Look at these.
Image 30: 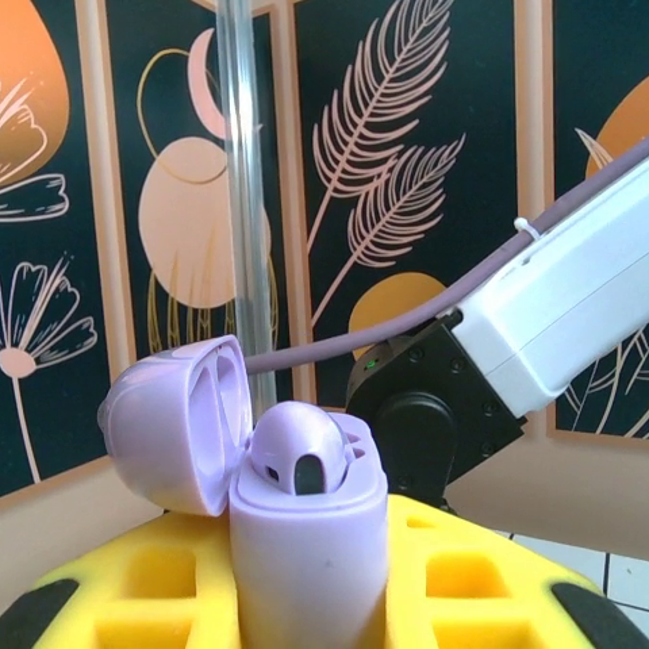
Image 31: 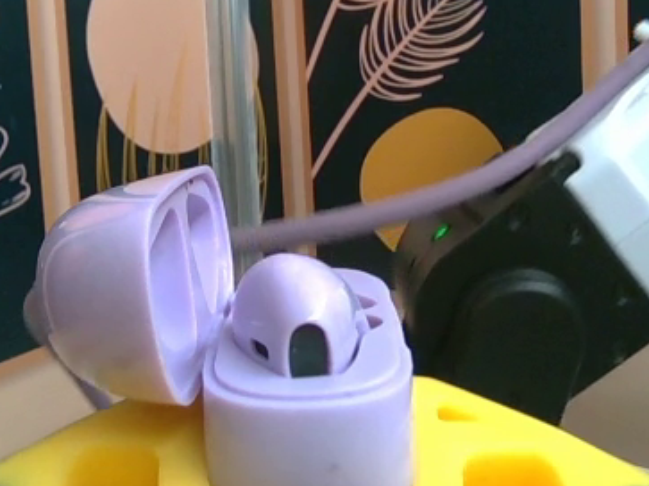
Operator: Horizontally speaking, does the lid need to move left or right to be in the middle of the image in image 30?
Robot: right
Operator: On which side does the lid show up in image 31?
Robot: left
